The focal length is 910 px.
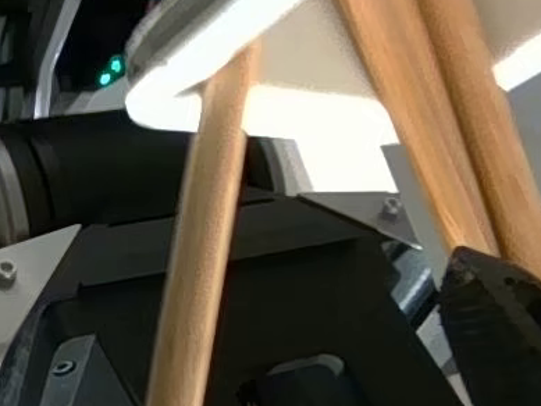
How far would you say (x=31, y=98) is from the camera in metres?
0.703

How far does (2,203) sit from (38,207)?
1.9 centimetres

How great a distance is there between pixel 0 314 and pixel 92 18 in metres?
0.400

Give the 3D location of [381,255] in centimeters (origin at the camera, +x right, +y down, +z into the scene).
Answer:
(5.1, 2.6, 47.1)

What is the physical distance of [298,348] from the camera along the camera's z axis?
1.361 feet

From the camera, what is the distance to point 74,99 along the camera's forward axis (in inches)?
29.26

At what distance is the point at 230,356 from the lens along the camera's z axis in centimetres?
39.8

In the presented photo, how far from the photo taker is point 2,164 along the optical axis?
1.485ft

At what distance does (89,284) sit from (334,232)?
133 mm

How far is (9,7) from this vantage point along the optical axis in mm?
670

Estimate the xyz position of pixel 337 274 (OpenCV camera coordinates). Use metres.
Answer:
(0.029, 0.035, 0.453)

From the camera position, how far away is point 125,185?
47.6cm

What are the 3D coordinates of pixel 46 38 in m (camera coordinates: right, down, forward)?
(-0.169, -0.125, 0.684)

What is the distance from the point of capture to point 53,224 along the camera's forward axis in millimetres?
454

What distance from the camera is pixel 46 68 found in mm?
697
